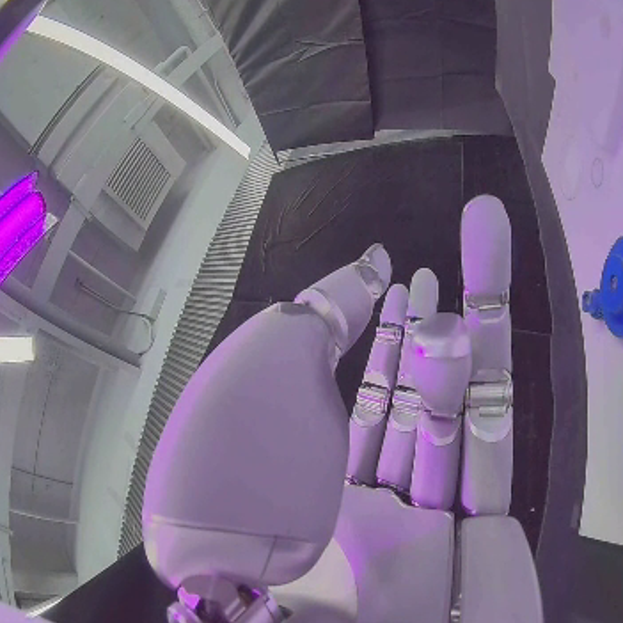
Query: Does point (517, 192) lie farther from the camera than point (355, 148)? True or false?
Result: false
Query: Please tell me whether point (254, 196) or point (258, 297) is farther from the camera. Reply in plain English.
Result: It's point (254, 196).
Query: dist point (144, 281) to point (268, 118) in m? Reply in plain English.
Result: Approximately 1.34 meters.
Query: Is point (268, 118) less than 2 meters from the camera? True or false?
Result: true
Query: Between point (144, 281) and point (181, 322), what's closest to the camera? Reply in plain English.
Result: It's point (181, 322).
